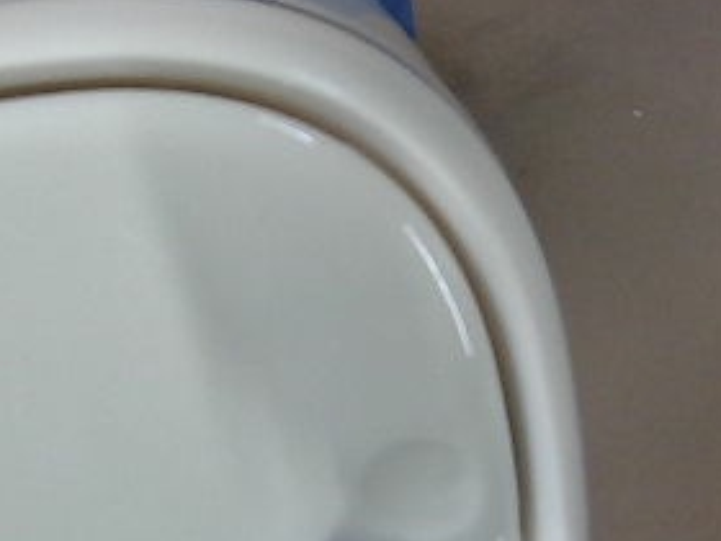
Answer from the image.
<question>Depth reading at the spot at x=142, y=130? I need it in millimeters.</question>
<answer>Looks like 128 millimetres.</answer>
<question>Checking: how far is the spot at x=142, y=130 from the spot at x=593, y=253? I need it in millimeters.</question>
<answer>roughly 174 millimetres</answer>
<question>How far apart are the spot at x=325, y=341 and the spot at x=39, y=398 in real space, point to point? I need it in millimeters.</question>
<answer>Approximately 34 millimetres.</answer>
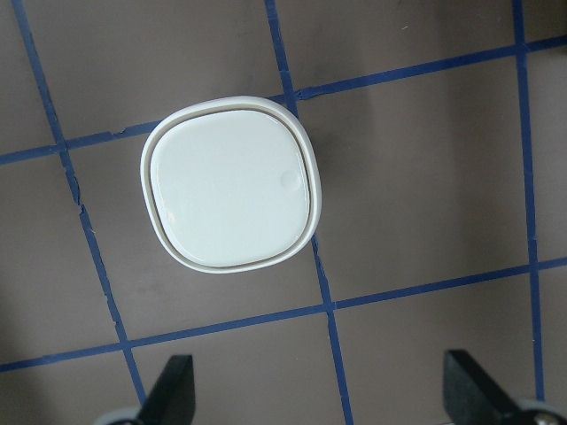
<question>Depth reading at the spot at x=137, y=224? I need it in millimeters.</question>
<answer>Looks like 446 millimetres.</answer>
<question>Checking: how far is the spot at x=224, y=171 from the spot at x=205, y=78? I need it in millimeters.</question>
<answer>roughly 157 millimetres</answer>
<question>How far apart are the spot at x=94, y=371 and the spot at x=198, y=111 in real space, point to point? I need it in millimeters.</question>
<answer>Approximately 371 millimetres.</answer>
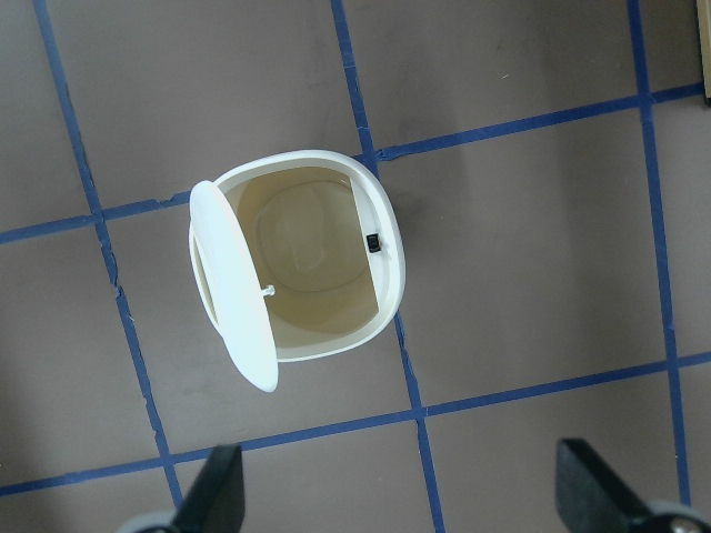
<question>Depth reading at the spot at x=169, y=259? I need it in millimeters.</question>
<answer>Looks like 454 millimetres.</answer>
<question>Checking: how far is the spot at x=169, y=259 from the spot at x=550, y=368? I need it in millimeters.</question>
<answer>roughly 357 millimetres</answer>
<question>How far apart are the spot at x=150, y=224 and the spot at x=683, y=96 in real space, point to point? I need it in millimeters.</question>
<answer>Approximately 467 millimetres.</answer>
